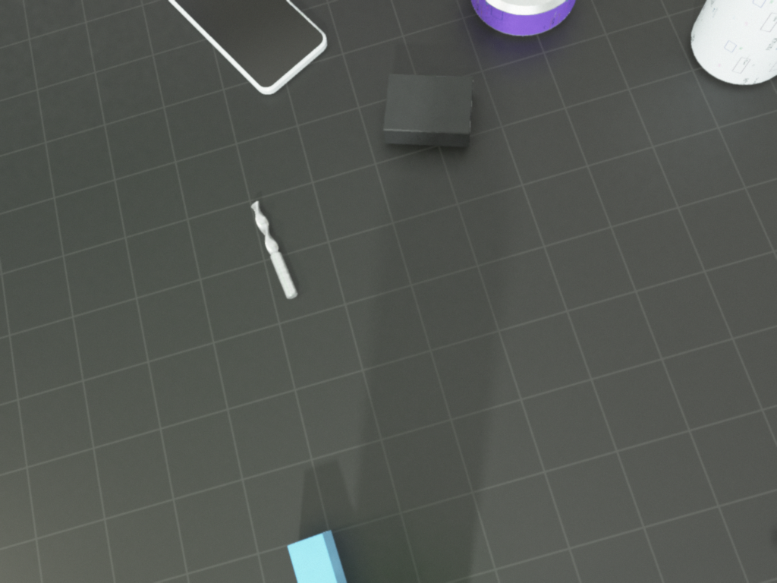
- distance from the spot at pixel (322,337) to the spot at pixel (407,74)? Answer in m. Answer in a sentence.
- The actual distance between the spot at pixel (322,337) and the spot at pixel (407,74) is close to 0.209 metres.
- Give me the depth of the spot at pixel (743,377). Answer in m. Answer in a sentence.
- The spot at pixel (743,377) sits 0.488 metres from the camera.
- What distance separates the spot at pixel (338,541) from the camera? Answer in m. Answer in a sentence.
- From the lens, the spot at pixel (338,541) is about 0.485 metres away.
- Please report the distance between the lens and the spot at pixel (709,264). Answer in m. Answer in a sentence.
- The spot at pixel (709,264) appears at a camera distance of 0.509 metres.
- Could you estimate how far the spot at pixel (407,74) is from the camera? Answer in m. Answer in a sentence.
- In camera coordinates, the spot at pixel (407,74) has a depth of 0.544 metres.
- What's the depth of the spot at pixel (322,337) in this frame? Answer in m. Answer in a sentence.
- The spot at pixel (322,337) sits 0.522 metres from the camera.
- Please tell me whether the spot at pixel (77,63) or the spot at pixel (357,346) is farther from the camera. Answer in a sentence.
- In terms of distance to the camera, between the spot at pixel (77,63) and the spot at pixel (357,346) the larger belongs to the spot at pixel (77,63).
